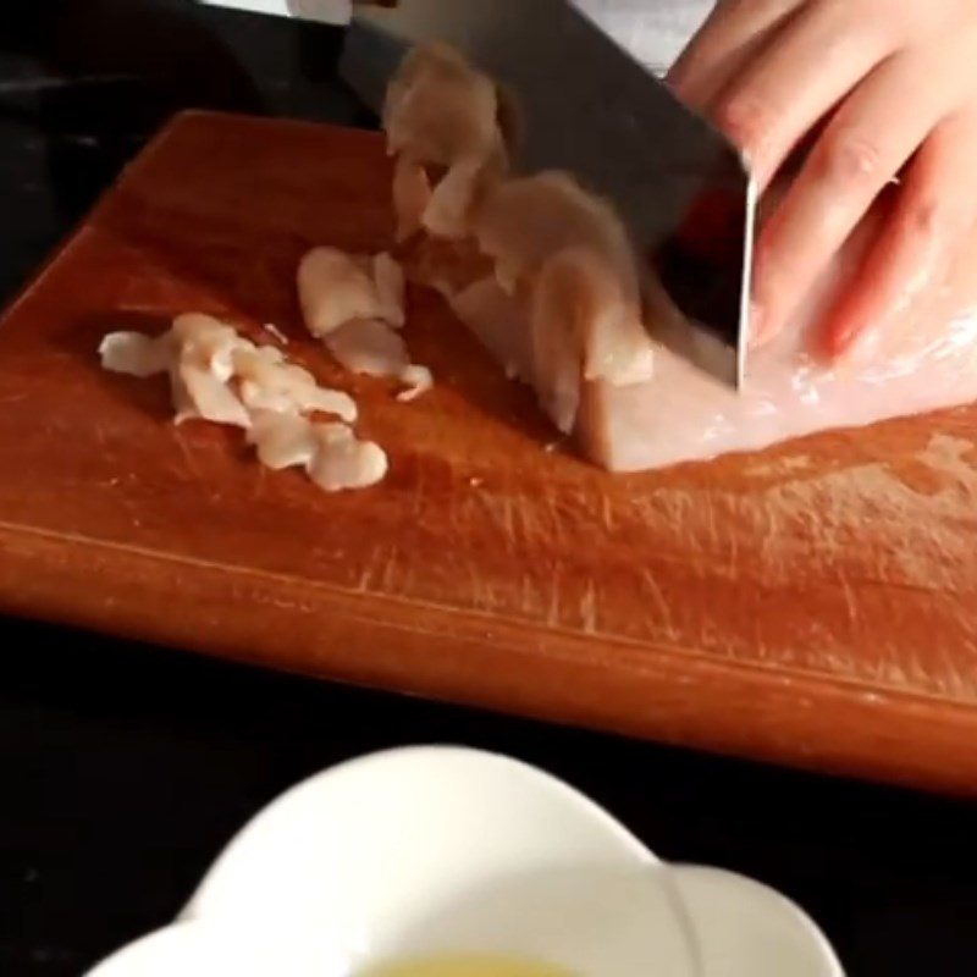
What's the minimum gripper opening that fits around the chicken slice located at x=573, y=266? In cm, please.
A gripper closing on the chicken slice located at x=573, y=266 needs an opening of about 2.8 centimetres.

Find the real distance, not the image one, between the chicken slice located at x=573, y=266 and the sliced raw chicken located at x=258, y=393. In cm, please.
The actual distance between the chicken slice located at x=573, y=266 and the sliced raw chicken located at x=258, y=393 is close to 7.5 centimetres.

